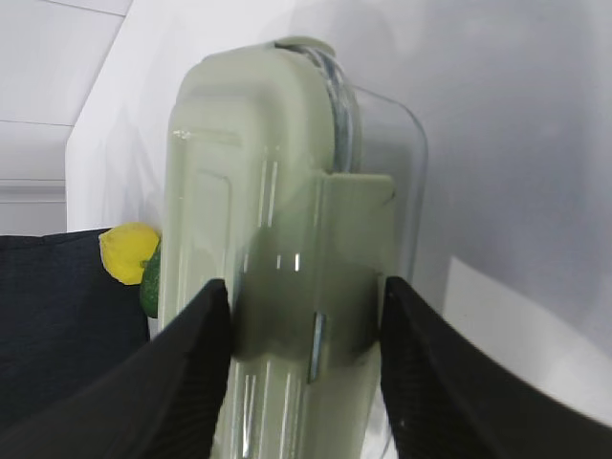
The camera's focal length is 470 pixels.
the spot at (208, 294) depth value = 4.1 in
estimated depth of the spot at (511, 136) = 5.0 in
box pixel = (287, 250)
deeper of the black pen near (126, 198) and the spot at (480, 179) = No black pen in this image
